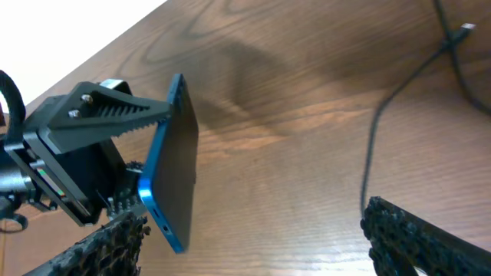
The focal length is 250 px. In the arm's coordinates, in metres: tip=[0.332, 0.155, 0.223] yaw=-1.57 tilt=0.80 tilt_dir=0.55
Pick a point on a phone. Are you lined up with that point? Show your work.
Phone: at (167, 177)
Where the gripper would land, going straight down: (338, 206)
Error right in the image ≈ -0.079 m
Error up in the image ≈ 0.024 m
Image right, in the arm's axes = (cos(yaw), sin(yaw)) = (cos(-1.57), sin(-1.57)) = (0.001, -1.000)
Image up, in the arm's axes = (-sin(yaw), cos(yaw)) = (1.000, 0.001)
Move = error right × image right + error up × image up = -0.079 × (0.001, -1.000) + 0.024 × (1.000, 0.001) = (0.024, 0.079) m
Target = tip + move = (0.332, 0.155) + (0.024, 0.079) = (0.356, 0.234) m
Length of the move = √(0.024² + 0.079²) = 0.083 m
Lined up (within 0.02 m)? 0.083 ≥ 0.02, so no
